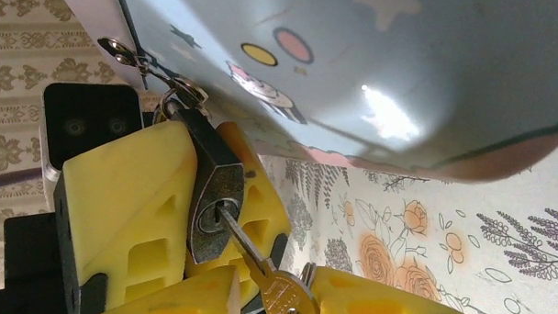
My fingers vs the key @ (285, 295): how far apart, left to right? Right: 0.3 centimeters
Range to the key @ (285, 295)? 8.1 centimeters
